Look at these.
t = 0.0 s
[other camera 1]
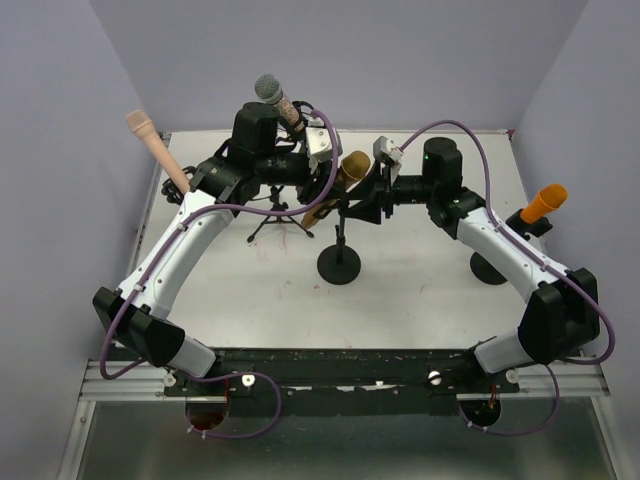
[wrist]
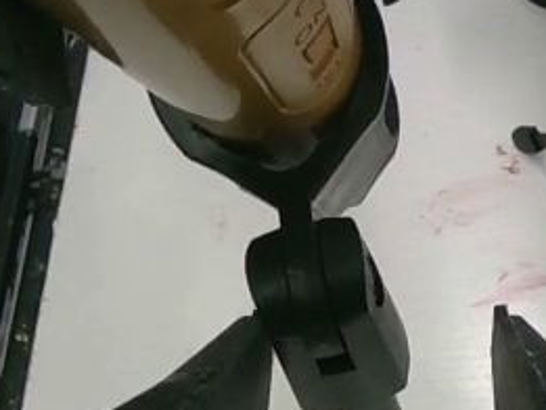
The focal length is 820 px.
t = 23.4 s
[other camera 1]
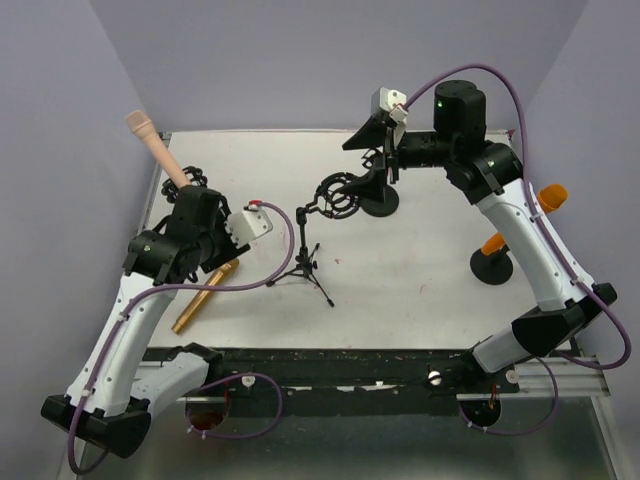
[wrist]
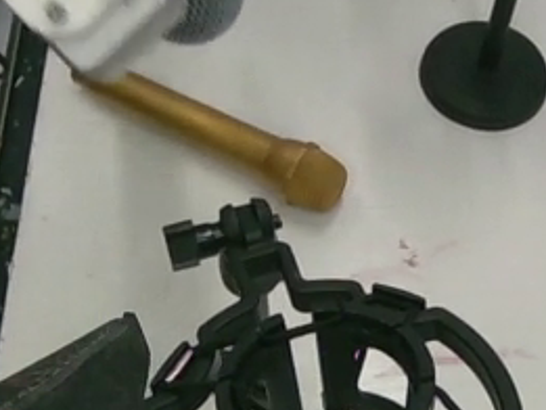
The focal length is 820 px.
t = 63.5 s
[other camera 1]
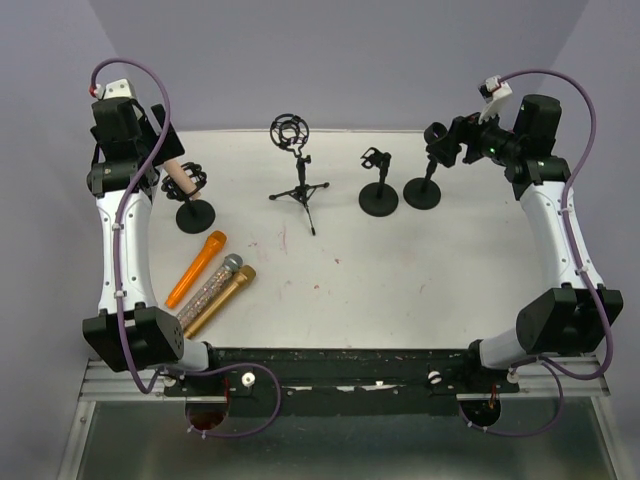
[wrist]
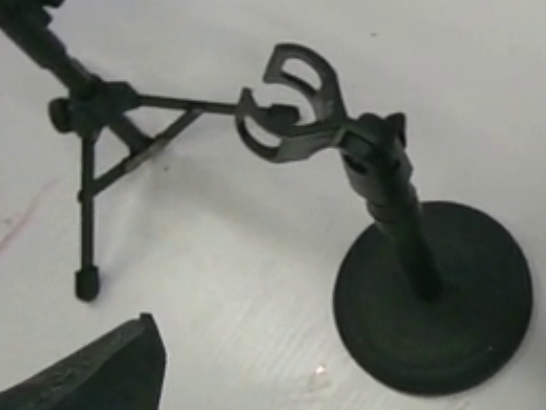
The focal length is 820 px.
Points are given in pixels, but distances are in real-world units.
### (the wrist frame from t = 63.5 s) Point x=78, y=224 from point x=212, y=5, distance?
7.3 in

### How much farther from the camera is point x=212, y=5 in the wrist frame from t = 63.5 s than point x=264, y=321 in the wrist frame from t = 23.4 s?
15.7 in

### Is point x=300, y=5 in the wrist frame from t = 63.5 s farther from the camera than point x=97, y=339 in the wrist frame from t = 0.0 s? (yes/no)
yes

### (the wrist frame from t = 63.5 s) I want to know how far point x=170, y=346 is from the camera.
20.3 in

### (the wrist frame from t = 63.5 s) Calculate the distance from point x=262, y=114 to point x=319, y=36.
10.4 in

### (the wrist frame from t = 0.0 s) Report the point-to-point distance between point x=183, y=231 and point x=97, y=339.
3.2 in

